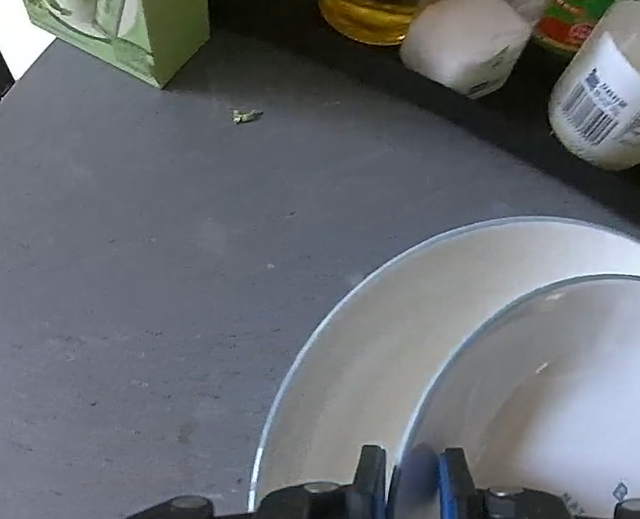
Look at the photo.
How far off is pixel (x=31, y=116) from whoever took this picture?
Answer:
249 mm
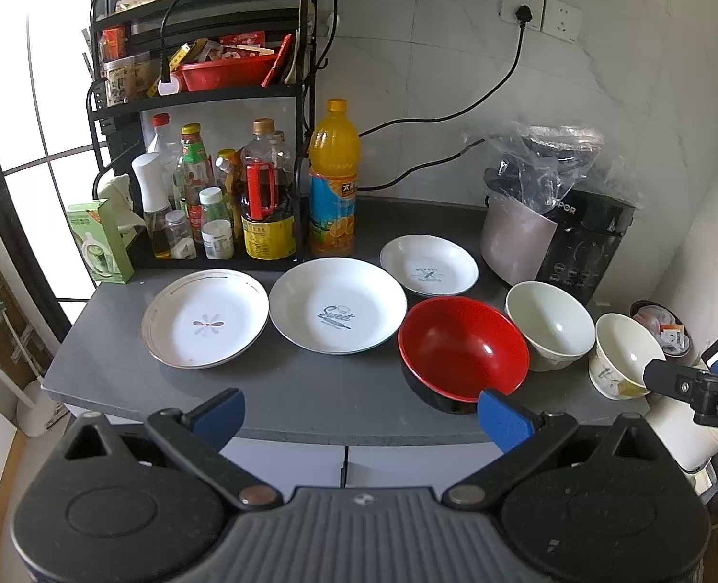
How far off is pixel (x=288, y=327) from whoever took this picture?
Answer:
497 mm
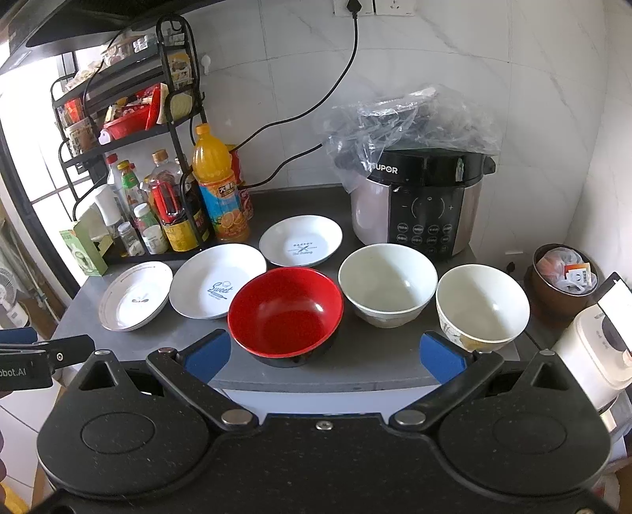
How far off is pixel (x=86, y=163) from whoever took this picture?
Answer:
591 mm
